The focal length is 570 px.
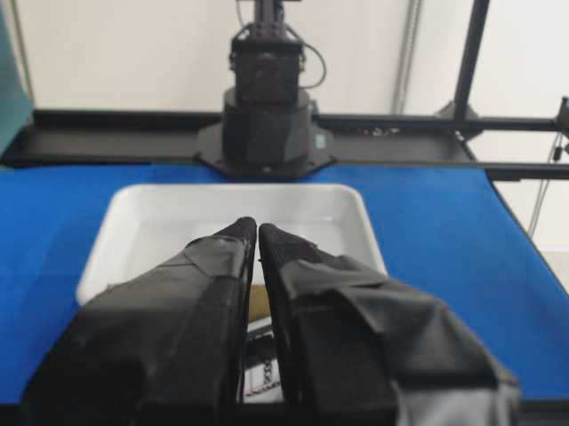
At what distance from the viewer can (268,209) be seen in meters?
0.691

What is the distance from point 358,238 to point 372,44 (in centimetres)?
100.2

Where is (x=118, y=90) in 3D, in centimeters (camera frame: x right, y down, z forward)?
(-43.6, -33.4, 158.9)

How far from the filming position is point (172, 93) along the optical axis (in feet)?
5.228

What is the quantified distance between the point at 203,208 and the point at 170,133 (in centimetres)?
30.2

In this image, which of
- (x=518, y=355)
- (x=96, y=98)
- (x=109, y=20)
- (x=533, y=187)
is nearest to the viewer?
(x=518, y=355)

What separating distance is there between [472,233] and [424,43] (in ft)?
3.116

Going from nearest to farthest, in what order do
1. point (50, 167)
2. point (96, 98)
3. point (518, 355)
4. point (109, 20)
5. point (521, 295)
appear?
point (518, 355), point (521, 295), point (50, 167), point (109, 20), point (96, 98)

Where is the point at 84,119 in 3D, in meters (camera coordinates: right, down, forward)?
(-0.327, -0.156, 0.973)

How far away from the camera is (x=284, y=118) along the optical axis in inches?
29.19

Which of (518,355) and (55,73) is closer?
(518,355)

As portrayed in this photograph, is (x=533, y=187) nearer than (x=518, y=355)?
No

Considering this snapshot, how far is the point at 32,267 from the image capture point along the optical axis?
0.621 m

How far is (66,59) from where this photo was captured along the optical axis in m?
1.534

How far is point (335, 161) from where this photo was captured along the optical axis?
838 millimetres

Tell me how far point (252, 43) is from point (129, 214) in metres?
0.257

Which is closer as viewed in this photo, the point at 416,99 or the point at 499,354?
the point at 499,354

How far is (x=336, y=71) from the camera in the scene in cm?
155.1

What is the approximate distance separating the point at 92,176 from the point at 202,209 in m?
0.222

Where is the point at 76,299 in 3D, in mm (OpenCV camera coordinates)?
(-201, 92, 577)

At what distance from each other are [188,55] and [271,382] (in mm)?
1246

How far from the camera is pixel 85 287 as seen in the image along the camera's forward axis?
0.532 metres

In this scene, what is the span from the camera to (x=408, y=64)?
1536 millimetres
